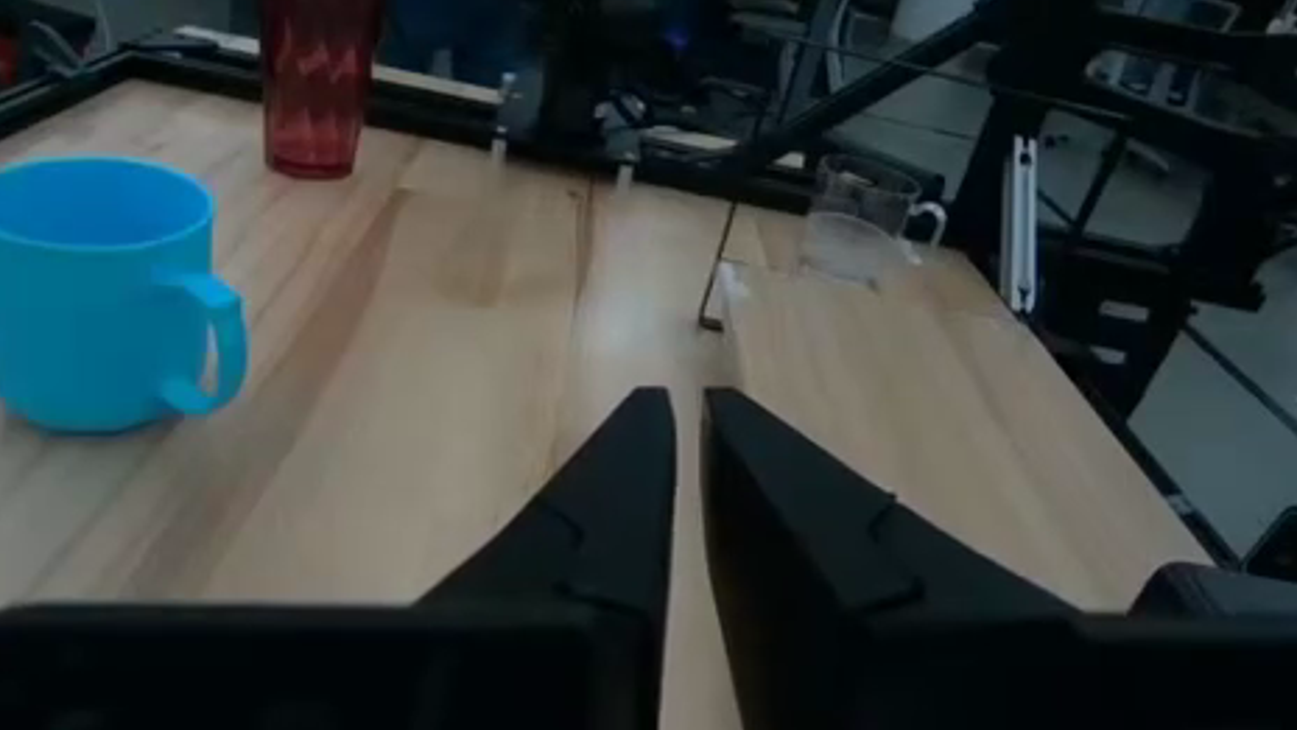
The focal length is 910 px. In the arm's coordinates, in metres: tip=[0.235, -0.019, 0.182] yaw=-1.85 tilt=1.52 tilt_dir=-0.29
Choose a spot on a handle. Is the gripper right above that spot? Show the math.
Handle: at (222, 303)
Spot straight below the gripper: below the picture
Gap right in the picture ≈ -0.139 m
Gap up in the picture ≈ 0.221 m
Picture right, in the arm's axes = (cos(yaw), sin(yaw)) = (cos(-1.85), sin(-1.85)) = (-0.276, -0.961)
Picture up, in the arm's axes = (-sin(yaw), cos(yaw)) = (0.961, -0.276)
Move = gap right · picture right + gap up · picture up = -0.139 · (-0.276, -0.961) + 0.221 · (0.961, -0.276) = (0.251, 0.073) m
Target = tip + move = (0.235, -0.019) + (0.251, 0.073) = (0.486, 0.054) m
Distance to move = √(0.251² + 0.073²) = 0.261 m
Lined up (within 0.02 m)? 0.261 ≥ 0.02, so no
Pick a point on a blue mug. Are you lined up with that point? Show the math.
Blue mug: at (102, 297)
Spot straight below the gripper: below the picture
Gap right in the picture ≈ -0.181 m
Gap up in the picture ≈ 0.212 m
Picture right, in the arm's axes = (cos(yaw), sin(yaw)) = (cos(-1.85), sin(-1.85)) = (-0.276, -0.961)
Picture up, in the arm's axes = (-sin(yaw), cos(yaw)) = (0.961, -0.276)
Move = gap right · picture right + gap up · picture up = -0.181 · (-0.276, -0.961) + 0.212 · (0.961, -0.276) = (0.254, 0.115) m
Target = tip + move = (0.235, -0.019) + (0.254, 0.115) = (0.489, 0.096) m
Distance to move = √(0.254² + 0.115²) = 0.279 m
Lined up (within 0.02 m)? 0.279 ≥ 0.02, so no
